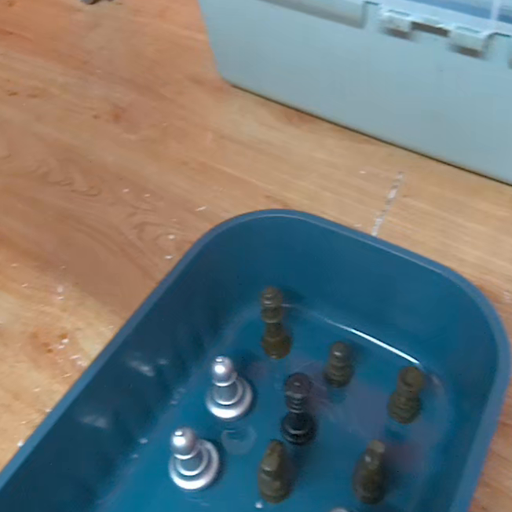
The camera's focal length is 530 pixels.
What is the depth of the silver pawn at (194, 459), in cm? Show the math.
Actual span: about 3.0 cm
Opposite edges: (194, 432), (194, 490)
Span in the image = 490 - 432 = 58 px
Distance from the camera = focal length * actual span / span in the image = 530 * 3.0 / 58 = 27.4 cm
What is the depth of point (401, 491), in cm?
26.3
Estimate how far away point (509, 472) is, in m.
0.27
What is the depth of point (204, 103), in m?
0.48
